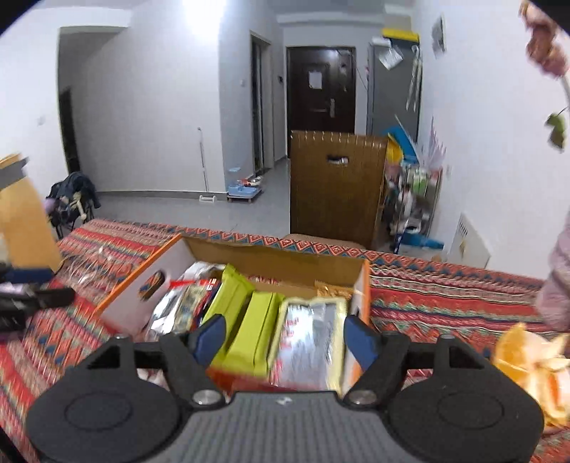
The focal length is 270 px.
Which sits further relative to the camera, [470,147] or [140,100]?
[140,100]

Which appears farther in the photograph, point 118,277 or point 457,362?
point 118,277

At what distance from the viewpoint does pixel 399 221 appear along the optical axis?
6.151 feet

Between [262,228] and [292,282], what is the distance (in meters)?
1.875

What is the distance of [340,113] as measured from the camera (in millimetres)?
3937

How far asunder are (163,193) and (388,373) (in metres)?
3.472

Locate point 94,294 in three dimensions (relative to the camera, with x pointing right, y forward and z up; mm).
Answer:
(-369, 409, -72)

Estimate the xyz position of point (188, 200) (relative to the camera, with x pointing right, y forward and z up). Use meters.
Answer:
(-1.145, 2.900, 0.663)

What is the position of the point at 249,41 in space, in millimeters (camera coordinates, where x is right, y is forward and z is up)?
(-456, 2471, 2683)

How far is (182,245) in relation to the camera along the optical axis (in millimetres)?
453

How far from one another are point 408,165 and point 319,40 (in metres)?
3.276

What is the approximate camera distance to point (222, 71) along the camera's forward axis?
2.167m

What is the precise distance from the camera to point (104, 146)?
2.876 metres

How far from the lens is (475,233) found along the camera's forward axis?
3.194ft

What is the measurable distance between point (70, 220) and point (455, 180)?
2.871 metres

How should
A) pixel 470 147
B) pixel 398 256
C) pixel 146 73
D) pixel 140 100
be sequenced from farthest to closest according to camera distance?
pixel 140 100 > pixel 146 73 > pixel 470 147 > pixel 398 256

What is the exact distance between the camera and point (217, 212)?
8.510ft

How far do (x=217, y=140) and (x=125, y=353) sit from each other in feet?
9.230

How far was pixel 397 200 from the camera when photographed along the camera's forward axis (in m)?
1.941

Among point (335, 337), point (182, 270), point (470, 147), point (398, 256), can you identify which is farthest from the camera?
point (470, 147)

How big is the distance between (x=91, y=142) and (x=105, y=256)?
12.663 feet

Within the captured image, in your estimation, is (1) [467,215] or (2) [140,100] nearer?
(1) [467,215]

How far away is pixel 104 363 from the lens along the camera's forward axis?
68 mm
